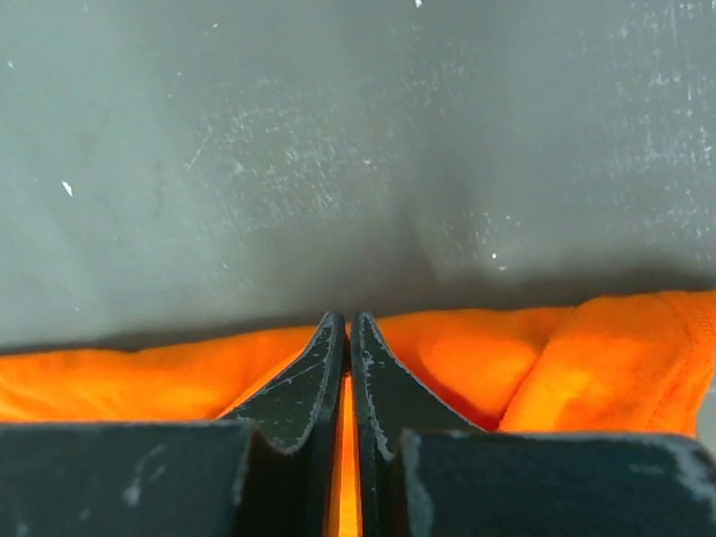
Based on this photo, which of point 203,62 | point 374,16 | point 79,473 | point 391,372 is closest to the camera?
point 79,473

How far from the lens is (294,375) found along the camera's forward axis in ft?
0.322

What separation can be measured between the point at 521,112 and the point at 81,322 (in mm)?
236

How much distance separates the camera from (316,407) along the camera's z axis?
8.4 cm

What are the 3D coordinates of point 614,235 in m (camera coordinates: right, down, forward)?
(0.080, -0.010, 0.163)

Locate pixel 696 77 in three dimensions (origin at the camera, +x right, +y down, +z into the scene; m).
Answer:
(0.089, -0.051, 0.135)

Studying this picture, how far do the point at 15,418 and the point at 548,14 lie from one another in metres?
0.340

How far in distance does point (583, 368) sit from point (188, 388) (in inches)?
6.07

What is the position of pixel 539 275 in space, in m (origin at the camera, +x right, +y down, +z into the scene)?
(0.061, 0.002, 0.177)

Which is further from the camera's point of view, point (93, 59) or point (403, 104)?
point (93, 59)

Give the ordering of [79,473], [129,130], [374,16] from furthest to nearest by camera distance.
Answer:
[129,130] → [374,16] → [79,473]

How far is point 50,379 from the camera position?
27.3cm

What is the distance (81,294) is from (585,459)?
271mm

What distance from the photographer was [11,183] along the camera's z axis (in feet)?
0.776

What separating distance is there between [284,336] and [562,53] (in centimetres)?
14.4

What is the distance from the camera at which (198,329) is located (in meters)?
0.245

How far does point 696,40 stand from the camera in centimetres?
13.1

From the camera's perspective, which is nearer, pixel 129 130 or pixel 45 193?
pixel 129 130

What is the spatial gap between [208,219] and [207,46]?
0.067 m

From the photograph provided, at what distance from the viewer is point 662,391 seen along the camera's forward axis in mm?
143

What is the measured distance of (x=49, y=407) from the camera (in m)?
0.285

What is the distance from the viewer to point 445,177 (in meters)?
0.171

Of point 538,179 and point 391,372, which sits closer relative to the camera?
point 391,372
